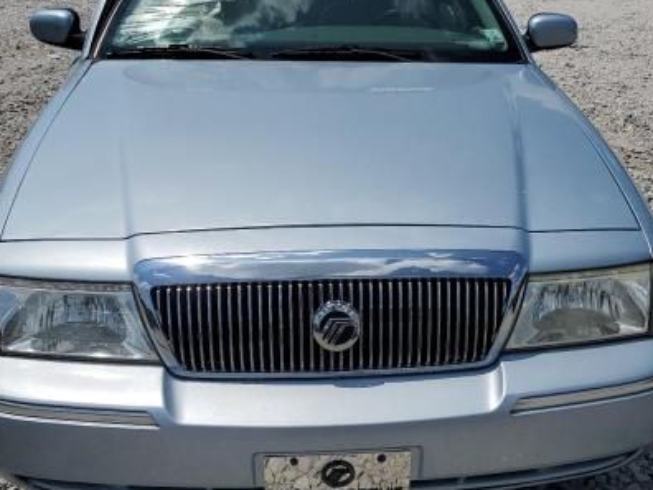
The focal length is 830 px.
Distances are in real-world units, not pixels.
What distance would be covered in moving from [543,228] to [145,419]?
1.00 metres

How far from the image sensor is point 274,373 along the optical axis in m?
1.85

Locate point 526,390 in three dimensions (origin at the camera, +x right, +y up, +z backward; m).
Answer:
(0.44, -0.32, -1.82)

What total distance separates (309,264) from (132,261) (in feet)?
1.30

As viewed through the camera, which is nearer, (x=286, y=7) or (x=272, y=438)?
(x=272, y=438)

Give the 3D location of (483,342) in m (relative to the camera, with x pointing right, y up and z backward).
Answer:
(0.36, -0.22, -1.87)

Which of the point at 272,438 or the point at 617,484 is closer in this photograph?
the point at 272,438

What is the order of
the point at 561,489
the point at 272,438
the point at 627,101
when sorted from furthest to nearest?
the point at 627,101, the point at 561,489, the point at 272,438

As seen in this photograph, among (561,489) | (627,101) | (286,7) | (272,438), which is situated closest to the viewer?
(272,438)

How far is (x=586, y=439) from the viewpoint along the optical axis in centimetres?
188

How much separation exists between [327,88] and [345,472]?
128cm

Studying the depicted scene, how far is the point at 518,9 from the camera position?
39.9 ft

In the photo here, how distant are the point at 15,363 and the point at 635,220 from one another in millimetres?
1516

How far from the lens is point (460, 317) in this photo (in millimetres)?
1842

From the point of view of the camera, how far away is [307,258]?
1.80 meters

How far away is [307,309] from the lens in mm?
1808

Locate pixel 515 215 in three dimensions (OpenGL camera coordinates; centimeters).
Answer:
(45, 7, -197)

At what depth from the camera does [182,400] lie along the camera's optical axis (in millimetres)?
1803

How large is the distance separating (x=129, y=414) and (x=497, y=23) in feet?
7.18

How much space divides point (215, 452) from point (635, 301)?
3.41 feet

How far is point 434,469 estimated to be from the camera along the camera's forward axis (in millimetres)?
1830

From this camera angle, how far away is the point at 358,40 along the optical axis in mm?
3040
